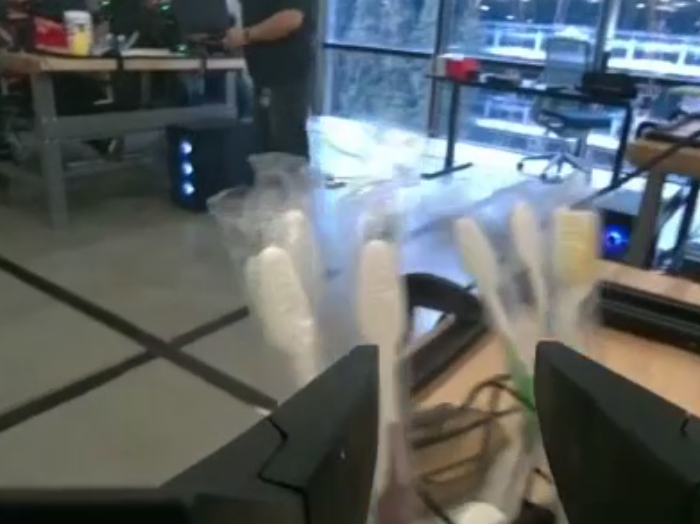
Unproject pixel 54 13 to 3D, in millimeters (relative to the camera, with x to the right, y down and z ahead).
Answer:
(-1455, -1236, 3007)

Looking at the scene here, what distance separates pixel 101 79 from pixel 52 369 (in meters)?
1.825

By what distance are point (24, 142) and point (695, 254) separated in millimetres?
3311

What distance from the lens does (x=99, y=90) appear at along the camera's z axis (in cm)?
318.4

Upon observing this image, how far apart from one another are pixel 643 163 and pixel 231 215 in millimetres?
1732

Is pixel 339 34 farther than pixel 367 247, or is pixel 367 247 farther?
pixel 339 34

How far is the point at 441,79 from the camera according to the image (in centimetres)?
458.1

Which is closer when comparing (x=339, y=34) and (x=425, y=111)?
(x=425, y=111)

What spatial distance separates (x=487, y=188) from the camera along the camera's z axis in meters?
4.217

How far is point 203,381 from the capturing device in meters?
1.913

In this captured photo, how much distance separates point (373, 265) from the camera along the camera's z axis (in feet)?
0.567

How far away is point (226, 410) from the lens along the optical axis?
5.828 feet

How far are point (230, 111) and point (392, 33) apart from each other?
6.782 ft

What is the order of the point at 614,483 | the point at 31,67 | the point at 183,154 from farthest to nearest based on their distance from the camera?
the point at 183,154 → the point at 31,67 → the point at 614,483

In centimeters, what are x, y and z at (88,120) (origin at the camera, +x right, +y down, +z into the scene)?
(-130.8, -71.5, 305.7)

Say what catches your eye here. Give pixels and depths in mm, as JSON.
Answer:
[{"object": "brushes", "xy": [371, 306], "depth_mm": 173}]

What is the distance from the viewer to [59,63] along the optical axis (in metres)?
2.801

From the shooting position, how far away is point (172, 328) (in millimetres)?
2221
